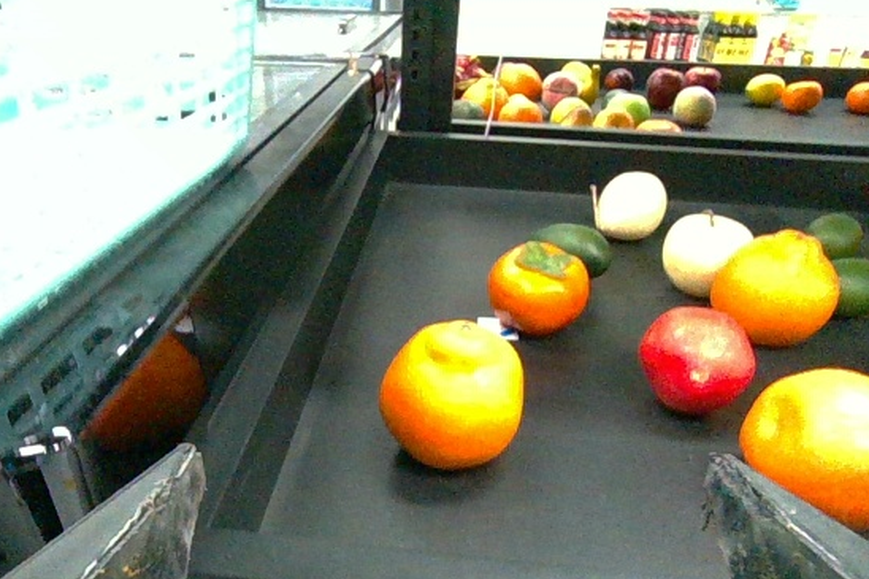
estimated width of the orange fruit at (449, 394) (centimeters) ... 9.3
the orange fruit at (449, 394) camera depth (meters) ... 0.388
